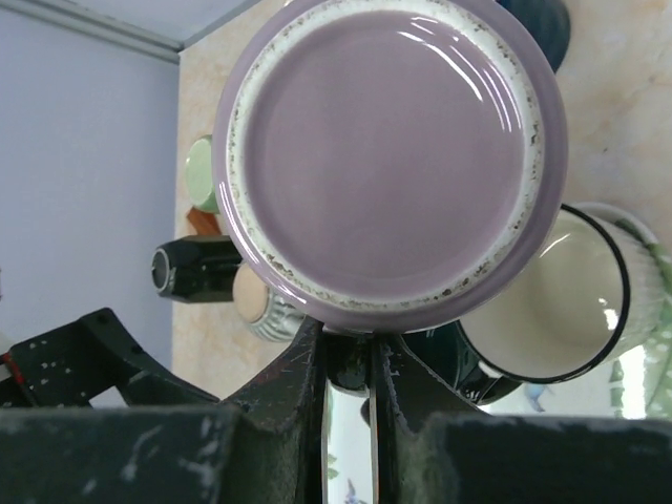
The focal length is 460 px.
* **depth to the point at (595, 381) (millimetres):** 276
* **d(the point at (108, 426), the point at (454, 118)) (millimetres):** 87
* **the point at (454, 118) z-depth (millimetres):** 97
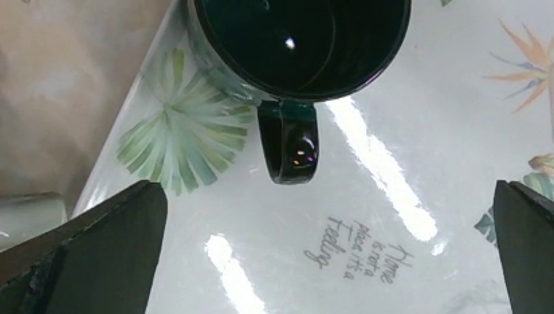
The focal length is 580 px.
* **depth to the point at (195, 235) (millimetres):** 304
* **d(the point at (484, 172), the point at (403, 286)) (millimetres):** 85
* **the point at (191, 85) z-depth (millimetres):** 300
